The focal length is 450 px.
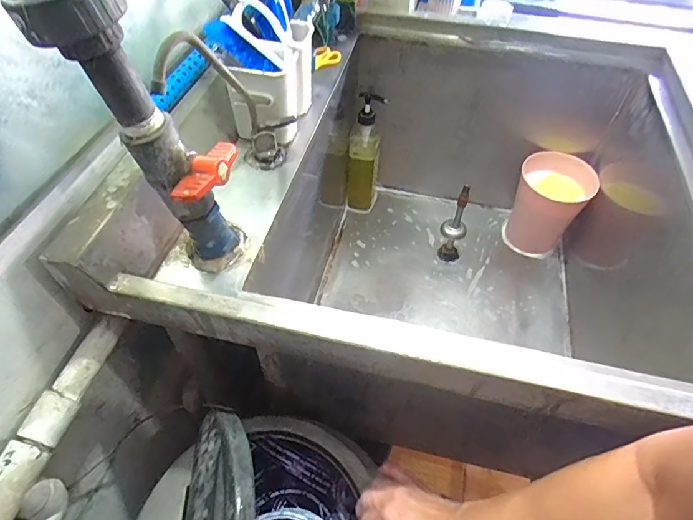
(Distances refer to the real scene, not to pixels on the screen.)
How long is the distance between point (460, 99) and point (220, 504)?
945 mm

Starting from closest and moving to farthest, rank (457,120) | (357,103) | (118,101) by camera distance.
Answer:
(118,101) → (357,103) → (457,120)

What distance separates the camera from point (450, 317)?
963 millimetres

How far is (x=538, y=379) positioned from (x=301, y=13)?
59.0 centimetres

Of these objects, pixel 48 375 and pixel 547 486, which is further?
pixel 48 375

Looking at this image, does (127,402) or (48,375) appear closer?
(48,375)

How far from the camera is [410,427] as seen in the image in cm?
68.9

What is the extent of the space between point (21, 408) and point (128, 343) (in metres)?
0.17

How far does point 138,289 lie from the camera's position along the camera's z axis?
44.2cm

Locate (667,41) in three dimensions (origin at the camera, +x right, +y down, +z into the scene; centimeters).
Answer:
(121.7, -82.9, 171.4)

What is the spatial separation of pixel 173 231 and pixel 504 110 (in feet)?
2.74

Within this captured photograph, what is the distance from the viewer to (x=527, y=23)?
1628 millimetres

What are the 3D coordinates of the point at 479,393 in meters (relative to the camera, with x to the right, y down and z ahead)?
(0.126, 0.126, 0.428)

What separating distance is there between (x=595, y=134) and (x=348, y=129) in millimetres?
545

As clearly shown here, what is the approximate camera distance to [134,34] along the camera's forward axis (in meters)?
0.52

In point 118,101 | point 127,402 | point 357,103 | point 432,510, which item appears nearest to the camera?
point 118,101

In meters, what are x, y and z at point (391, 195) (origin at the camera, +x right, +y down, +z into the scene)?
(0.116, -0.169, 1.180)

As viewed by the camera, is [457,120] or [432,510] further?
[457,120]

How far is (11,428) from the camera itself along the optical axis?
0.46 meters

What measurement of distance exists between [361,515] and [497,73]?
2.822 feet

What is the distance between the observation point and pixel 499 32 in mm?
837

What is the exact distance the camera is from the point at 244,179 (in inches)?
23.45

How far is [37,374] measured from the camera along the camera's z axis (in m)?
0.49
